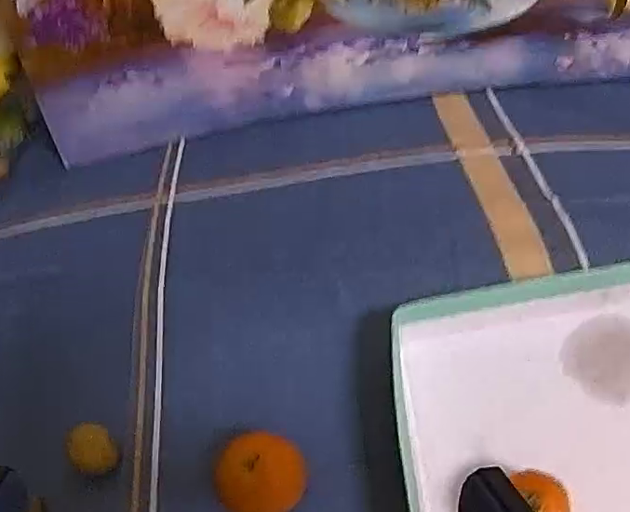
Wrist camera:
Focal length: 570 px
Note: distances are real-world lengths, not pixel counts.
[INFO] direct distance pixel column 292, row 272–pixel column 445, row 28: 21.4 cm
[INFO] direct distance pixel column 531, row 183–pixel column 331, row 277: 14.1 cm
[INFO] direct distance pixel column 12, row 219–pixel column 387, row 188: 28.0 cm
